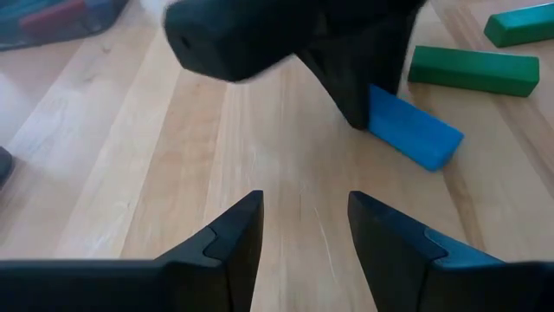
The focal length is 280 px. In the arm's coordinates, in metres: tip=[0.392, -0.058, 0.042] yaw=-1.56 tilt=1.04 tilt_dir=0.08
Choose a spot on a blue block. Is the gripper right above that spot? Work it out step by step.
Blue block: at (420, 135)
Where the gripper would land: (310, 252)
Offset right in the image ≈ 0.067 m
Offset up in the image ≈ 0.055 m
Image right, in the arm's axes = (cos(yaw), sin(yaw)) = (cos(-1.56), sin(-1.56)) = (0.011, -1.000)
Image up, in the arm's axes = (-sin(yaw), cos(yaw)) = (1.000, 0.011)
Move = offset right × image right + offset up × image up = 0.067 × (0.011, -1.000) + 0.055 × (1.000, 0.011) = (0.056, -0.066) m
New position = tip + move = (0.392, -0.058) + (0.056, -0.066) = (0.448, -0.124) m
Length of the move = √(0.056² + (-0.066)²) = 0.087 m
Lined up (within 0.02 m)? 0.087 ≥ 0.02, so no
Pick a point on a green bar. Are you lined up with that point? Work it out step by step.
Green bar: at (495, 73)
Where the gripper would land: (310, 252)
Offset right in the image ≈ 0.128 m
Offset up in the image ≈ 0.102 m
Image right, in the arm's axes = (cos(yaw), sin(yaw)) = (cos(-1.56), sin(-1.56)) = (0.011, -1.000)
Image up, in the arm's axes = (-sin(yaw), cos(yaw)) = (1.000, 0.011)
Move = offset right × image right + offset up × image up = 0.128 × (0.011, -1.000) + 0.102 × (1.000, 0.011) = (0.103, -0.127) m
New position = tip + move = (0.392, -0.058) + (0.103, -0.127) = (0.495, -0.185) m
Length of the move = √(0.103² + (-0.127)²) = 0.164 m
Lined up (within 0.02 m)? 0.164 ≥ 0.02, so no
